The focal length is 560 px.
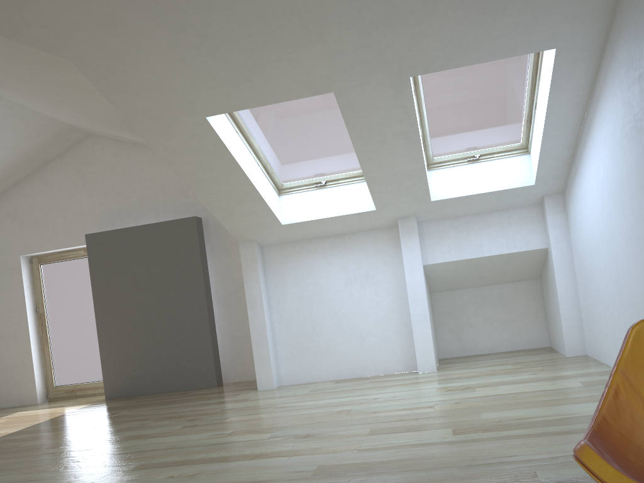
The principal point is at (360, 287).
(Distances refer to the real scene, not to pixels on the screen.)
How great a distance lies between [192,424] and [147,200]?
402 cm

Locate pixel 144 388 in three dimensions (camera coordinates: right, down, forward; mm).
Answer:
(-2867, 1341, 7398)

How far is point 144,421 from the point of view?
17.5ft

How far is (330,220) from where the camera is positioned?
6.09 meters

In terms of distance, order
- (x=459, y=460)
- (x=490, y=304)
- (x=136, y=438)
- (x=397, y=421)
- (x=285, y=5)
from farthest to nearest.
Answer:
(x=490, y=304) → (x=136, y=438) → (x=397, y=421) → (x=285, y=5) → (x=459, y=460)

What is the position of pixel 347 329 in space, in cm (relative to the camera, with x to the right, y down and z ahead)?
(-15, 48, 641)

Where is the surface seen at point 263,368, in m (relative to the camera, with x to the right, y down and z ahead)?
(-1.12, 0.92, 6.40)

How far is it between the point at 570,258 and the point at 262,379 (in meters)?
3.63

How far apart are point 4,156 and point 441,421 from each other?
6831 mm

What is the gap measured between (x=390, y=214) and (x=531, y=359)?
2.18 metres

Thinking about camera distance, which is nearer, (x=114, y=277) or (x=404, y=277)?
(x=404, y=277)

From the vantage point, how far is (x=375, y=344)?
6.35 metres

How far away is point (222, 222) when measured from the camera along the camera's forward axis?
19.7 ft

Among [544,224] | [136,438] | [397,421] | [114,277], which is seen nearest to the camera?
[397,421]

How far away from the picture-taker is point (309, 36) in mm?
3756

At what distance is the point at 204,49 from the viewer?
3.80m

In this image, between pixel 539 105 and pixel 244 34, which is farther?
pixel 539 105

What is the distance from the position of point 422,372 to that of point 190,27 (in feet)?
13.2

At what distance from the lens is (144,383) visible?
7.40 meters

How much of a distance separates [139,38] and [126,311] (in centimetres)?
455

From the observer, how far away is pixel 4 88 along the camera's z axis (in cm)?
571

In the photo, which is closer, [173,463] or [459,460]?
[459,460]

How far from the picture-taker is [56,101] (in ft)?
18.7
